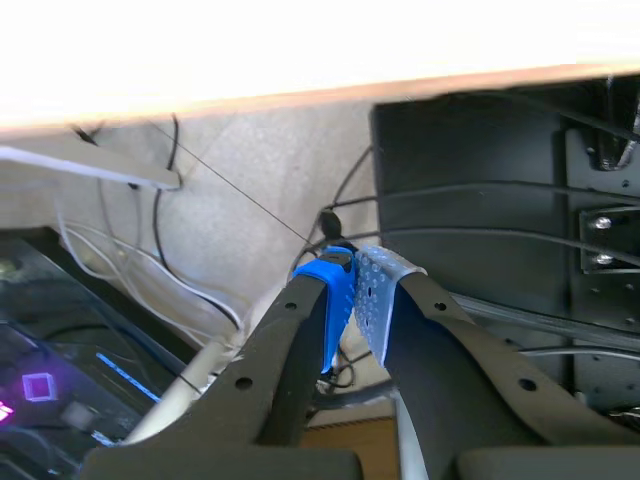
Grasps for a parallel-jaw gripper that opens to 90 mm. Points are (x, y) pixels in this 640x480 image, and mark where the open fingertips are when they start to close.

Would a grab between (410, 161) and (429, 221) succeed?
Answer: No

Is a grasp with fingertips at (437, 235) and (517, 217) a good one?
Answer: No

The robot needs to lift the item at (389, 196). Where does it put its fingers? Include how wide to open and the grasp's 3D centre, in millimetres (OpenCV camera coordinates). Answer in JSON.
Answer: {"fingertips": [[418, 174], [422, 206]], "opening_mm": 27, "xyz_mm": [82, -48, 330]}

